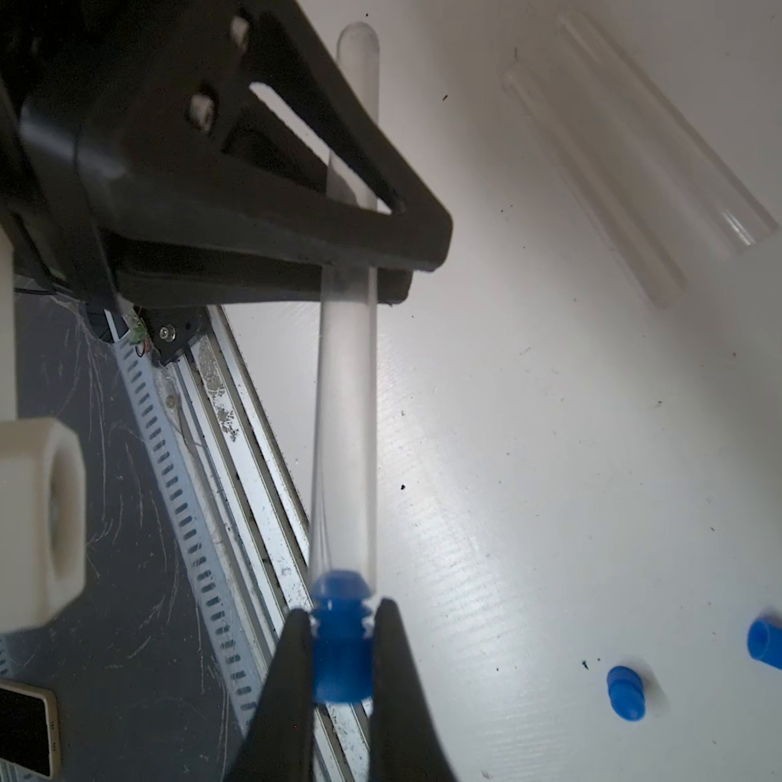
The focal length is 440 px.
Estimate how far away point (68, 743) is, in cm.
45.7
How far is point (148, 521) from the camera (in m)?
0.395
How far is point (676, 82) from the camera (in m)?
0.211
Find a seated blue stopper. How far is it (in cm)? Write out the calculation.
Position in the image: (342, 639)
Edges: (314, 637), (370, 635)
Apparent size = √((370 - 314)² + (637 - 635)²) = 56 px
Actual size ≈ 1.1 cm
Depth = focal length × actual size / apparent size = 440 × 1.1 / 56 = 8.6 cm
